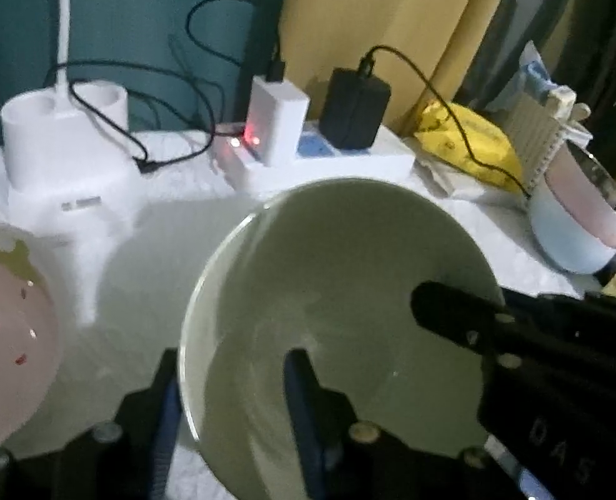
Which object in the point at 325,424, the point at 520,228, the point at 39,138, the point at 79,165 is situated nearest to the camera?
the point at 325,424

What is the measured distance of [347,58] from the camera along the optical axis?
1.043ft

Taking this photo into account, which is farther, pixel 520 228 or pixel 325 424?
pixel 520 228

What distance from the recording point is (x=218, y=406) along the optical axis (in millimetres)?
121

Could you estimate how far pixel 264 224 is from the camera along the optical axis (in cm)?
13.2

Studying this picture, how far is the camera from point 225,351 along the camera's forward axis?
0.138 meters

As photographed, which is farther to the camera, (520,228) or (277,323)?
(520,228)

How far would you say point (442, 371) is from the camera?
14.8 centimetres

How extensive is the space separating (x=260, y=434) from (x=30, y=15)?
0.297 meters

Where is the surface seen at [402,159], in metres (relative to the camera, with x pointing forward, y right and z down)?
(0.362, 0.095, -0.088)

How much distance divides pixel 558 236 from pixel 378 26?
257 mm

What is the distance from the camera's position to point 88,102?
0.213 metres

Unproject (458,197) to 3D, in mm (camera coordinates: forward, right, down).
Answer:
(375, 158, -54)

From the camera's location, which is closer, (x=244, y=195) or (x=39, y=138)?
(x=39, y=138)

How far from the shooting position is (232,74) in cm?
31.3

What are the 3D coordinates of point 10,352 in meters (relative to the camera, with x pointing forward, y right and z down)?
(0.143, -0.145, 0.051)

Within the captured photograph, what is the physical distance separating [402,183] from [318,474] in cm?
32.9

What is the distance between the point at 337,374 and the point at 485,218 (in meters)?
0.287

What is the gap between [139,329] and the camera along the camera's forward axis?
186mm

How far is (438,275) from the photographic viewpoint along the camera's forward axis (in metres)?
0.149

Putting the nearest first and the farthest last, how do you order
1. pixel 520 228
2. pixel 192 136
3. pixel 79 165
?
pixel 79 165 → pixel 192 136 → pixel 520 228

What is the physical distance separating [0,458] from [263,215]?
106mm

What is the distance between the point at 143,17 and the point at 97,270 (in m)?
0.192
